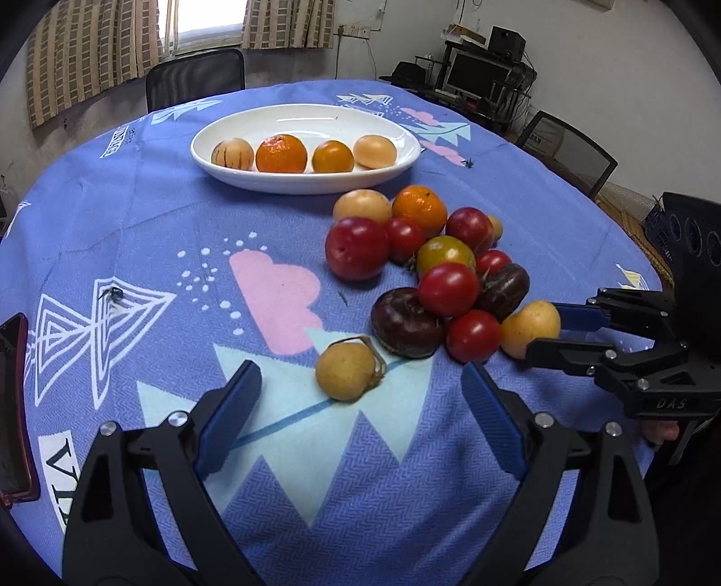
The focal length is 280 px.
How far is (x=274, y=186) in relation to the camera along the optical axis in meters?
0.195

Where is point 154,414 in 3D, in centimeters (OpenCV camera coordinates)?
(-10.1, 6.3, 9.7)

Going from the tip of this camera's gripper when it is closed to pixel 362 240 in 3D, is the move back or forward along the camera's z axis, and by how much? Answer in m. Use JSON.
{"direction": "forward", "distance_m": 0.027}

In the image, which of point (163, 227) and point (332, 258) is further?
point (163, 227)

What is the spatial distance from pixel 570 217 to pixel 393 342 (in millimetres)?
354

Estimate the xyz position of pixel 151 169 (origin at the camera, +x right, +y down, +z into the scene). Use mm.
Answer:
(-254, -142, 242)

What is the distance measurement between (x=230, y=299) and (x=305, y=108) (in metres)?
0.328

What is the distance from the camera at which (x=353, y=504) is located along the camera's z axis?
0.091m

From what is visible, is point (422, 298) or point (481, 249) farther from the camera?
point (481, 249)

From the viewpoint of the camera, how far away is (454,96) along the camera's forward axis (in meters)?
1.191

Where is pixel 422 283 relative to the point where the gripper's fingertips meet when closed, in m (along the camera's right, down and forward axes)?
(0.031, -0.036, 0.008)

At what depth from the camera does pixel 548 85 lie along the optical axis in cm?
103.7

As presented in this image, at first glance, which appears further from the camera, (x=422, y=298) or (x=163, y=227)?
(x=163, y=227)

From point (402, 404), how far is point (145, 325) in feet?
0.501

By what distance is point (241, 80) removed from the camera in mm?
841

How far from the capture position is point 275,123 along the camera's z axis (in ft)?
1.065

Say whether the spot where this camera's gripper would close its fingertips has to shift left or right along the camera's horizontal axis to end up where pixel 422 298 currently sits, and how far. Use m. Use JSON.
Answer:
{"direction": "right", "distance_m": 0.032}

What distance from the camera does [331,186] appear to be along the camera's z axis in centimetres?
20.4

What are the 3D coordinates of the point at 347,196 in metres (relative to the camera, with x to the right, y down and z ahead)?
(-0.009, -0.062, 0.186)

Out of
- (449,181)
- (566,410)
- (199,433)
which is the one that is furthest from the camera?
(449,181)

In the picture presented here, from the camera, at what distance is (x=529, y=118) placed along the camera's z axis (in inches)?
45.92

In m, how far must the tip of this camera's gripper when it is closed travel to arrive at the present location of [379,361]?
0.011

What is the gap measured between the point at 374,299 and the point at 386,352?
0.039m

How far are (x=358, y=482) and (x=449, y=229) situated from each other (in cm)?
17.9

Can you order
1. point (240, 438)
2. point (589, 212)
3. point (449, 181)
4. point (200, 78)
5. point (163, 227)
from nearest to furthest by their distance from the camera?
point (240, 438)
point (163, 227)
point (449, 181)
point (589, 212)
point (200, 78)

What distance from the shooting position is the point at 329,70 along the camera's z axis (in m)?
1.204

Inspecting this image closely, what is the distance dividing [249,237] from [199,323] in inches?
3.10
